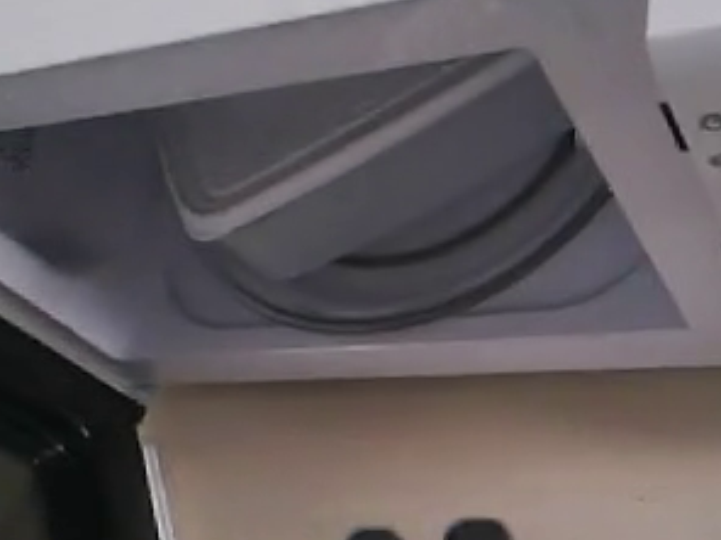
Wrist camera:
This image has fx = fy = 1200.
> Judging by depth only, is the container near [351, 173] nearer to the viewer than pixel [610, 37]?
No
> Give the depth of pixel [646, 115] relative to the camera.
0.332 meters
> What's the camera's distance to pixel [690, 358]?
0.478 meters
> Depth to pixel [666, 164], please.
0.355 meters
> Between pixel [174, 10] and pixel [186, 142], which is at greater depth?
Pixel [186, 142]
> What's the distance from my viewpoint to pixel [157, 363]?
0.588 meters
